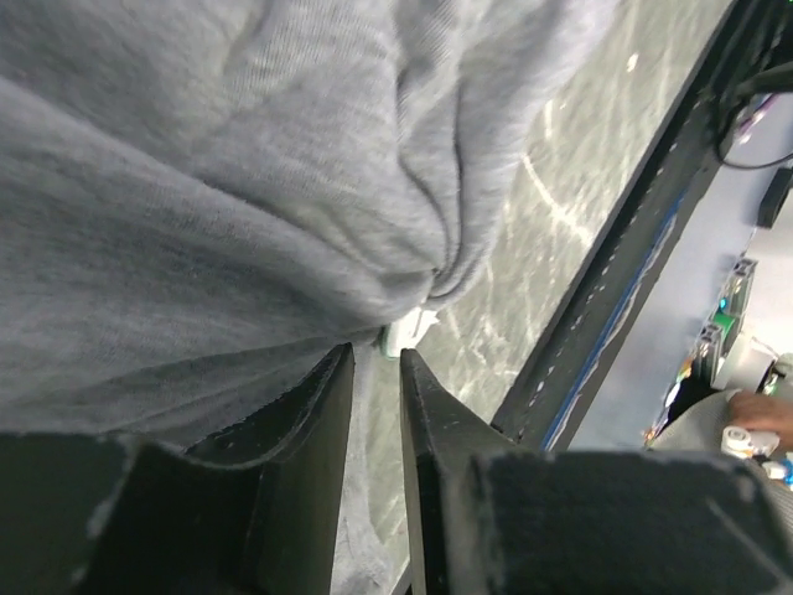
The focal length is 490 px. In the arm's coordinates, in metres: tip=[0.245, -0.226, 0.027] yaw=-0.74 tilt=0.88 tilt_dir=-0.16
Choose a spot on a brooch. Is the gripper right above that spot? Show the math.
Brooch: pixel (410, 332)
Where the gripper would land: (354, 346)
Error right in the image ≈ 0.023 m
Error up in the image ≈ -0.002 m
Image right, in the arm's axes = (cos(yaw), sin(yaw)) = (cos(-0.74), sin(-0.74)) = (0.738, -0.674)
Image up, in the arm's axes = (-sin(yaw), cos(yaw)) = (0.674, 0.738)
Move = error right × image right + error up × image up = 0.023 × (0.738, -0.674) + (-0.002) × (0.674, 0.738) = (0.016, -0.017) m
New position = tip + move = (0.245, -0.226) + (0.016, -0.017) = (0.261, -0.243) m
Distance to move = √(0.016² + (-0.017)²) = 0.023 m
Lined up (within 0.02 m)? 0.023 ≥ 0.02, so no
